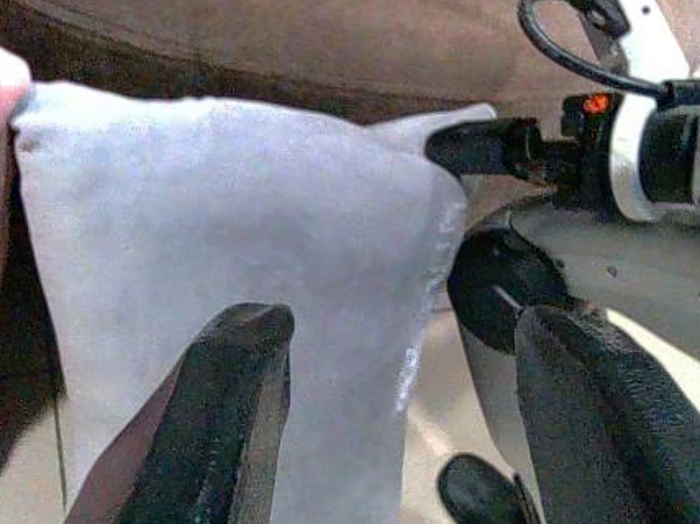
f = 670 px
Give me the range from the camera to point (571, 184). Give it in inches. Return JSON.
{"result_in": 11.8}
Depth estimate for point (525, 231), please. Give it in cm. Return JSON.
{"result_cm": 40.0}
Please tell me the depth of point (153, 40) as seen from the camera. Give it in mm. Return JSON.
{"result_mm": 334}
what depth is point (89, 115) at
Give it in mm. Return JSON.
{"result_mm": 314}
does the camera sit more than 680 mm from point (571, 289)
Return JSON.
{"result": false}
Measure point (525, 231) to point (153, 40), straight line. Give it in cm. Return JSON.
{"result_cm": 23.4}
